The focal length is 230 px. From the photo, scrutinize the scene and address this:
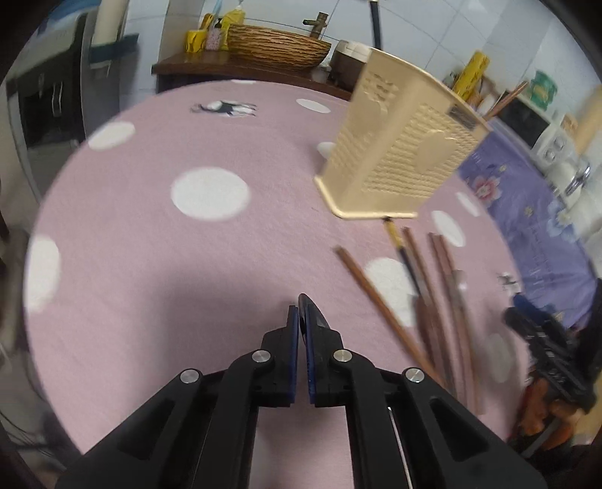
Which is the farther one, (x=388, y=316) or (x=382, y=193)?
(x=382, y=193)

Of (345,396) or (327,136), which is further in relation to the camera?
(327,136)

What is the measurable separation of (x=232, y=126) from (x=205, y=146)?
6.6cm

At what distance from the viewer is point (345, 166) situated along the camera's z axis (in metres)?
0.198

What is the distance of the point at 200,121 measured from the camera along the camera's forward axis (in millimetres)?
256

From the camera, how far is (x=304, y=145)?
290mm

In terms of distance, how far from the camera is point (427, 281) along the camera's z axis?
20.9cm

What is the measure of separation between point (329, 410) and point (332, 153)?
0.220m

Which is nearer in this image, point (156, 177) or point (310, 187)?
point (156, 177)

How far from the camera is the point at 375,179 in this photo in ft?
0.614

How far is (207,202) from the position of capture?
0.600ft

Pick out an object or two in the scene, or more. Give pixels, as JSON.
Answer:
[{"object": "metal spoon", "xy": [318, 318]}, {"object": "woven basket", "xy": [275, 47]}]

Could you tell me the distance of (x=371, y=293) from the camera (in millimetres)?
177

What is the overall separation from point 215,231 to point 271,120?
9.06 inches

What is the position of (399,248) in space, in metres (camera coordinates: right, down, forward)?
(0.100, -0.004, 0.222)

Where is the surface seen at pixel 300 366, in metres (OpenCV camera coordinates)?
(-0.001, 0.071, 0.132)

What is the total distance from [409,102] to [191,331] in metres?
0.206

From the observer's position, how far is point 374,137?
15.7 cm
